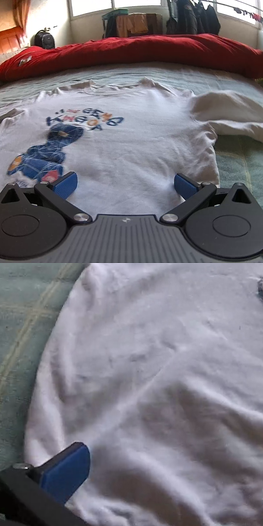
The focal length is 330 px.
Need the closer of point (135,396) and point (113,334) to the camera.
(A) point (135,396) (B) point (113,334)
A
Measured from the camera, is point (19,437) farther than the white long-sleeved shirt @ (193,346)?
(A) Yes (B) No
B
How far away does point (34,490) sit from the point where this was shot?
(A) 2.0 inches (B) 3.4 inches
B
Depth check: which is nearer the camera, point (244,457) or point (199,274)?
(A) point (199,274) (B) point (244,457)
B
